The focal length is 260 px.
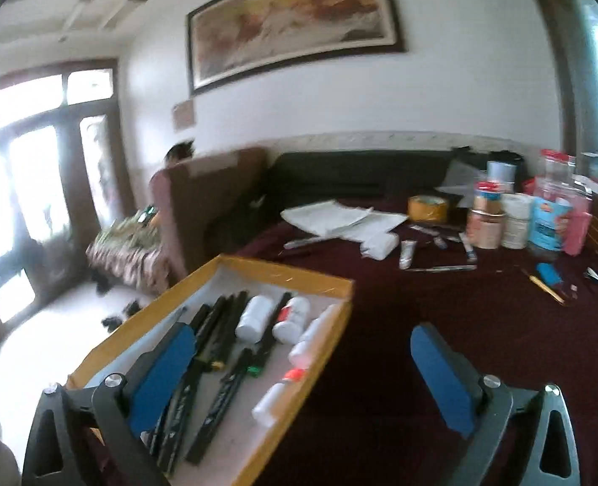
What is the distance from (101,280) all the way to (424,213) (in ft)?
8.56

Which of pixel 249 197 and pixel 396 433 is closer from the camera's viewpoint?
pixel 396 433

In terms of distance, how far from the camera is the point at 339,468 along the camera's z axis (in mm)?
143

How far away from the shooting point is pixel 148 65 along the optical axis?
6.728ft

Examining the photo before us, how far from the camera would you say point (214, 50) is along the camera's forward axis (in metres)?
1.77

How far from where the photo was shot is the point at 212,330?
300 millimetres

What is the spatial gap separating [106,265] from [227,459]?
7.428 feet

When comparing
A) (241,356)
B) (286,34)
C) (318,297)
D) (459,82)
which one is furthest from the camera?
(286,34)

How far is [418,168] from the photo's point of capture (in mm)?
1418

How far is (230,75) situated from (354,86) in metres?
1.06

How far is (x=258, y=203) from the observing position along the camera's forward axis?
1.71 meters

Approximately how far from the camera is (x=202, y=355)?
0.26 metres

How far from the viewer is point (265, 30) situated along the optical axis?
61.14 inches

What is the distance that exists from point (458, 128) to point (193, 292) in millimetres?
1794

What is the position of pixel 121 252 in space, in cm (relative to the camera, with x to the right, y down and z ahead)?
(-136.3, 5.7, 164.8)

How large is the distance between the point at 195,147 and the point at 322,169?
1365 millimetres

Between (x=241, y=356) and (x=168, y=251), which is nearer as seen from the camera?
(x=241, y=356)

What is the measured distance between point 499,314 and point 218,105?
2.38 m

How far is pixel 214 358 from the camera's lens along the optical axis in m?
0.25

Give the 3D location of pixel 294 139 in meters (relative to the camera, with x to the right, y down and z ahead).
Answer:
(-0.034, -0.790, 1.876)

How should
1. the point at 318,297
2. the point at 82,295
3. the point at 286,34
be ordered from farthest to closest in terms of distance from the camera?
the point at 82,295 → the point at 286,34 → the point at 318,297

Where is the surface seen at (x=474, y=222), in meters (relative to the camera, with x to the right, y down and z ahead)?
(0.356, -0.045, 0.439)

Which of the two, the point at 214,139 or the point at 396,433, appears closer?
the point at 396,433
